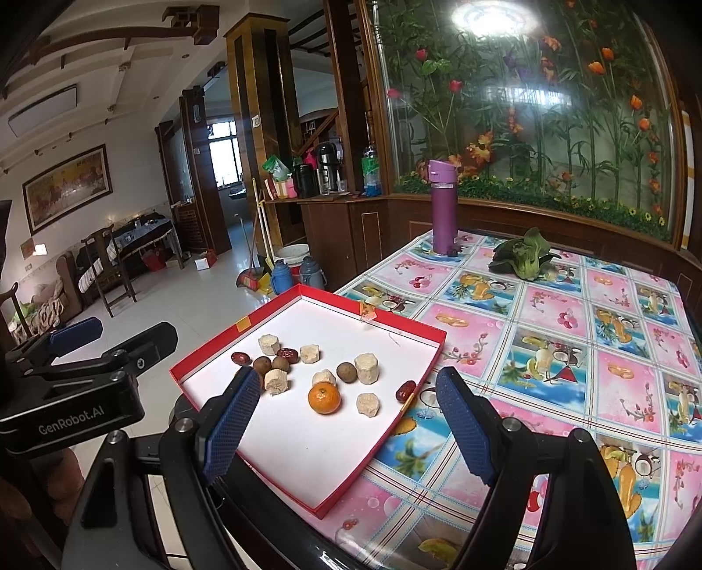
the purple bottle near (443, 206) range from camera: 0.561 m
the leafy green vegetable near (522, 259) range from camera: 0.442 m
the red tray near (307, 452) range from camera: 0.224 m
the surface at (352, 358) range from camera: 0.333 m
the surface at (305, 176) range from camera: 1.670 m
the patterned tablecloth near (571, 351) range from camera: 0.278 m
